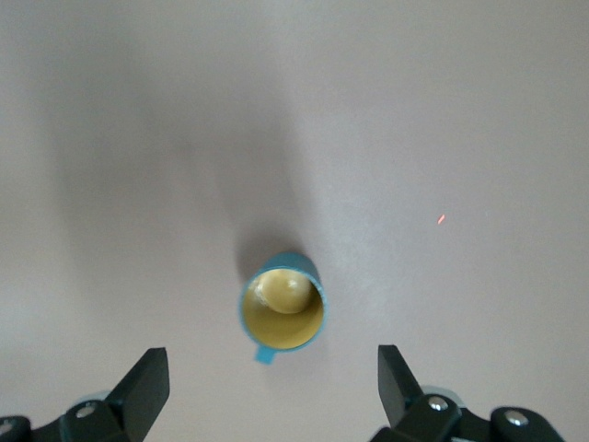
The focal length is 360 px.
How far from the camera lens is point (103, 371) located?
426mm

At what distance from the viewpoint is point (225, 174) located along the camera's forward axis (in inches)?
15.97

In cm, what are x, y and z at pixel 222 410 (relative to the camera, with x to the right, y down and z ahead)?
(-9.0, 22.6, 42.5)

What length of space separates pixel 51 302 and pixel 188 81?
30.7 cm

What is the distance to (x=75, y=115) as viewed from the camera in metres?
0.405

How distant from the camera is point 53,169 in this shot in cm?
41.0

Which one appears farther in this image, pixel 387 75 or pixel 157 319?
pixel 157 319

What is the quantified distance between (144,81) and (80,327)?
29.9cm

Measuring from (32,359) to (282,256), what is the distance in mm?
331

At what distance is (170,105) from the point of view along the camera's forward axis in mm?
402

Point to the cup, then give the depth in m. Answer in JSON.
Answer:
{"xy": [284, 308], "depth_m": 0.412}

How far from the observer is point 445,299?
1.340 feet

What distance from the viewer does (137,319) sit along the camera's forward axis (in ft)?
1.378

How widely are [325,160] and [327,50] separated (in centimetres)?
12.2

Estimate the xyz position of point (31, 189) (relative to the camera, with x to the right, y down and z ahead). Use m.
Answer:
(-0.310, -0.039, 0.412)

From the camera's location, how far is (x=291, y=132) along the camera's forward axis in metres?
0.400
